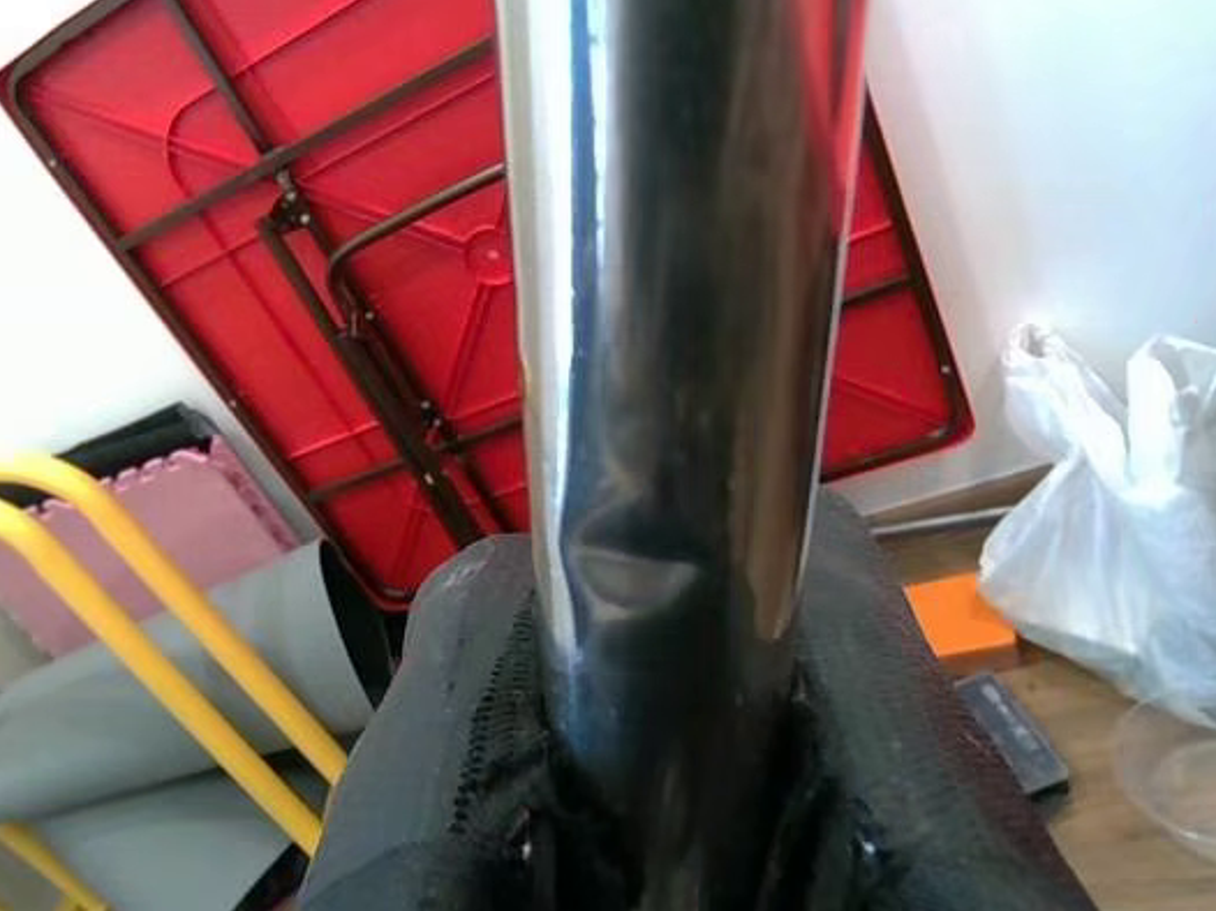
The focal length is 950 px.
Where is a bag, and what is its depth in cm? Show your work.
Pixel: (1124, 567)
Edge pixels: (1121, 687), (1145, 345)
Span in pixels = √((1145 - 1121)² + (687 - 345)²) = 343 px
True span ≈ 35.3 cm
Depth = focal length · true span / span in pixels = 950 · 35.3 / 343 = 97.8 cm
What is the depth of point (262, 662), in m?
1.211
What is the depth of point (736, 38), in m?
0.069
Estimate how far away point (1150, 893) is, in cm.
85.3
